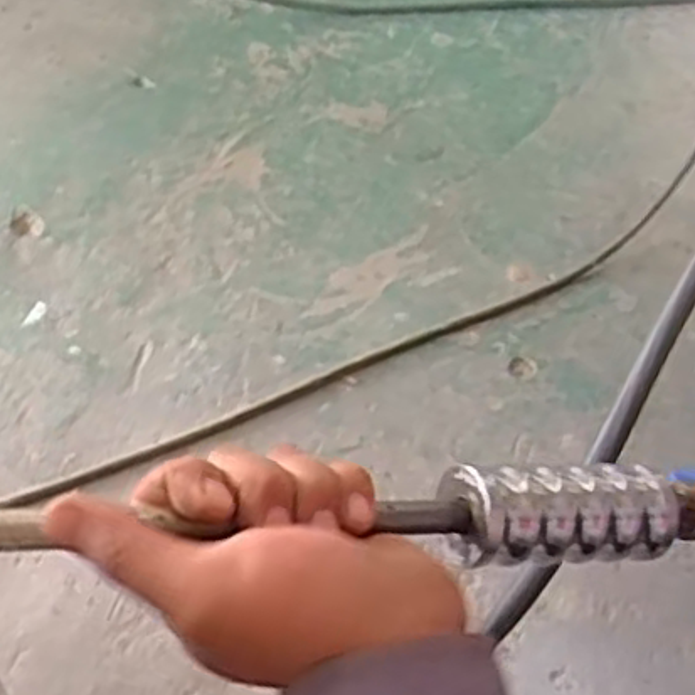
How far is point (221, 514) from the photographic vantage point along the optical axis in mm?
353

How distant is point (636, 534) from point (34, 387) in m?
0.663

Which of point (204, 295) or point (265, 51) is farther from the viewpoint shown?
point (265, 51)

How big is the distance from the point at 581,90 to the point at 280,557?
111.5 cm

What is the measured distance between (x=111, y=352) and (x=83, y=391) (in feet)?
0.180

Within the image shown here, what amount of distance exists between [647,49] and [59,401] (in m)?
0.944

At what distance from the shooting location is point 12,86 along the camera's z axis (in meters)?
1.269

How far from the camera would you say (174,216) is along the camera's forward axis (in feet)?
3.669

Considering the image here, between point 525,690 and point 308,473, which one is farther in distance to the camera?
point 525,690

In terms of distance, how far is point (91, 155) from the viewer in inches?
46.21

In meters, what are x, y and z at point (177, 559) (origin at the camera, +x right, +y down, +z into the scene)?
(-0.053, 0.066, 0.314)

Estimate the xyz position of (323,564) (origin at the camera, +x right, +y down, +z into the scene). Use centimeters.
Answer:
(-0.8, 6.9, 31.9)

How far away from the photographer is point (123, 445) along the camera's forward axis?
917mm

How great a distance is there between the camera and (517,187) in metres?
1.170

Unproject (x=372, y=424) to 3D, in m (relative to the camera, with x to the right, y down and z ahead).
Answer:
(0.023, 0.071, 0.929)

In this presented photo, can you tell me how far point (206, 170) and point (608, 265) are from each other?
0.475 metres

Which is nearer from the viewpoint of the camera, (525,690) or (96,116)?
(525,690)

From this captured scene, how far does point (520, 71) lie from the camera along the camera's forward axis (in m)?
1.343

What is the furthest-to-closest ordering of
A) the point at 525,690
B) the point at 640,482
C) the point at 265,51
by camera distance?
the point at 265,51 > the point at 525,690 > the point at 640,482

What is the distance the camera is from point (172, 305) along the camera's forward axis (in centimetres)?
102.5

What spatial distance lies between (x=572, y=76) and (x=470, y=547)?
105.4 centimetres

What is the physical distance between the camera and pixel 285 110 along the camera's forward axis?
1.249 meters

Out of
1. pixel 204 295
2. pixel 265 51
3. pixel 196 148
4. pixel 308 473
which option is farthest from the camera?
pixel 265 51
